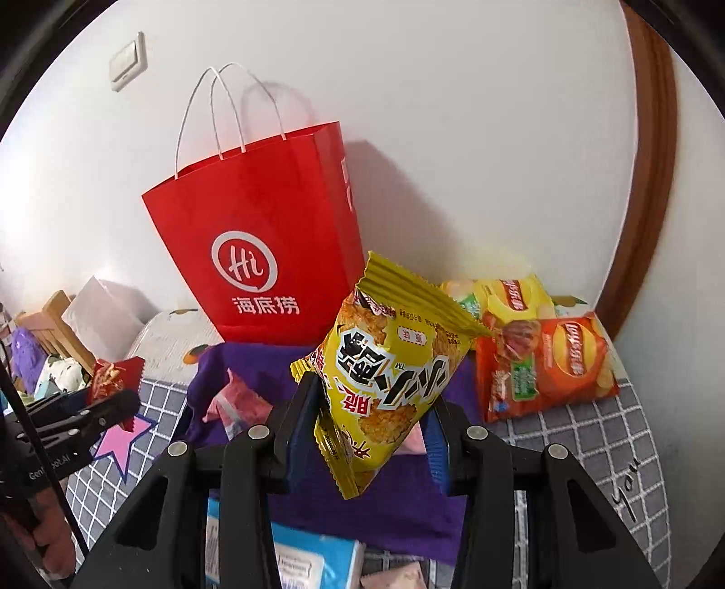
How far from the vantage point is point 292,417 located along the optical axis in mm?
82

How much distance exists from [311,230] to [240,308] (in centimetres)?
15.9

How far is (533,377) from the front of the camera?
9.90 inches

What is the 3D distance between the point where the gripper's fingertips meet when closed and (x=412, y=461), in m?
0.171

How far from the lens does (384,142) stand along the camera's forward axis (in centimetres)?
30.0

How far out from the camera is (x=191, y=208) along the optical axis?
0.238 metres

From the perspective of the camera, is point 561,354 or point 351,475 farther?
point 561,354

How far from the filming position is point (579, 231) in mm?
345

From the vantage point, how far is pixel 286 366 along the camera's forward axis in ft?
1.117

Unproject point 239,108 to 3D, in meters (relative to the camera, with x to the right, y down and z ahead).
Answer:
(-0.167, -0.259, 0.265)

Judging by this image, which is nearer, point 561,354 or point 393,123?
point 561,354

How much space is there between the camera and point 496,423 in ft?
0.855

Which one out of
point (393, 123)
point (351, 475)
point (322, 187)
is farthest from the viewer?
point (393, 123)

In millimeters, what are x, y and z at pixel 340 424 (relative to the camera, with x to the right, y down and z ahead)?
(-9, 39, 89)

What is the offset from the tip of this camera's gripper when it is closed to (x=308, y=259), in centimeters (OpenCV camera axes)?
(-6.1, -8.6, 14.6)

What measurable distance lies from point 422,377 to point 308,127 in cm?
33.1

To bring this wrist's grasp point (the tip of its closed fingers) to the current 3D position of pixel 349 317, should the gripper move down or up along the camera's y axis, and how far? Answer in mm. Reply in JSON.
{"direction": "up", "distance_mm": 34}

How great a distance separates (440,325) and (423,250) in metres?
0.331

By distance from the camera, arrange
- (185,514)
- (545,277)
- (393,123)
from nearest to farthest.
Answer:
(185,514) < (393,123) < (545,277)

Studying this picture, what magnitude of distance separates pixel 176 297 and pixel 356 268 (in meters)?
0.423

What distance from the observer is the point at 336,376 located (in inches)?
3.27

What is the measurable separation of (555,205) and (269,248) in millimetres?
394

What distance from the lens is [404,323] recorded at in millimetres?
78

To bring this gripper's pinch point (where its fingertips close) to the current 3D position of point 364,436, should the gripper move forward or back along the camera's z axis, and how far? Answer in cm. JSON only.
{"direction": "back", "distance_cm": 4.5}

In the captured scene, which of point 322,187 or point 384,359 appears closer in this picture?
point 384,359

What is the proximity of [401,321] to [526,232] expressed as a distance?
38.4 centimetres

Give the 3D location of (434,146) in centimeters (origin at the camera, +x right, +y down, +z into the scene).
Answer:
(8.2, -20.2, 29.8)
